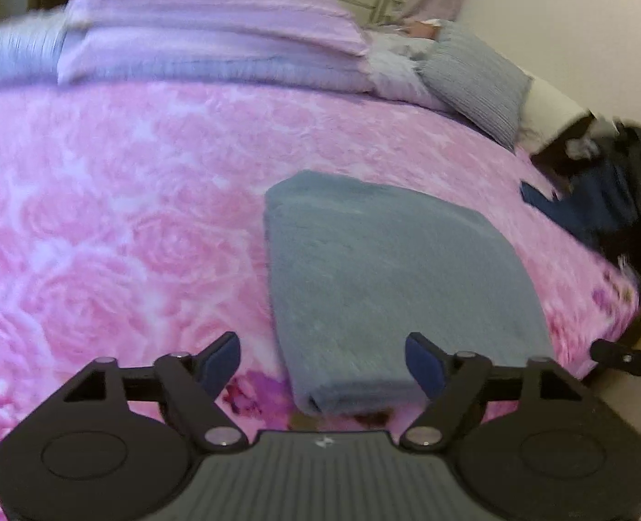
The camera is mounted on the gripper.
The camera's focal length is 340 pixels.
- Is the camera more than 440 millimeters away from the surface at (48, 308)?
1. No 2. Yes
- 1
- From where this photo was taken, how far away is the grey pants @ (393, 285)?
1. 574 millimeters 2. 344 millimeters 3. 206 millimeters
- 2
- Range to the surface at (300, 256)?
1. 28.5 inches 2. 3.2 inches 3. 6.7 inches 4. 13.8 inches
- 4
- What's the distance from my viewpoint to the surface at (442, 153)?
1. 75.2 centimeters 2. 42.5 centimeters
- 1
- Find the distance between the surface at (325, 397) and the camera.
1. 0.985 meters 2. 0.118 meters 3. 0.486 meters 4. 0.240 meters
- 4
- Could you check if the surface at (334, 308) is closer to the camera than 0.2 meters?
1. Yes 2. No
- 2
